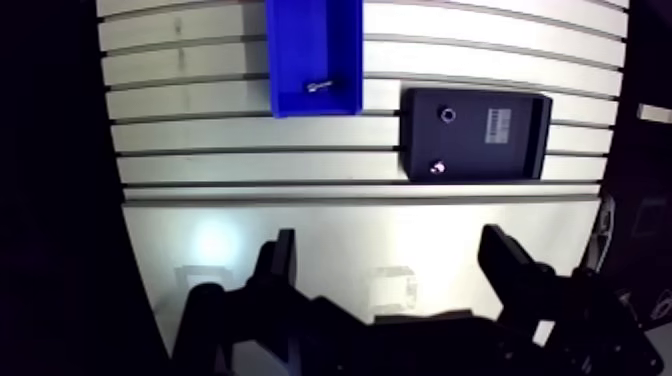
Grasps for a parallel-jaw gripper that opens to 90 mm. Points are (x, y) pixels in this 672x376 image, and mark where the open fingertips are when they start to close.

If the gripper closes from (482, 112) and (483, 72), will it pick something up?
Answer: Yes

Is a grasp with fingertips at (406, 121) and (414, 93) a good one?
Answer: No

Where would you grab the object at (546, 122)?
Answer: [[481, 103], [482, 81]]

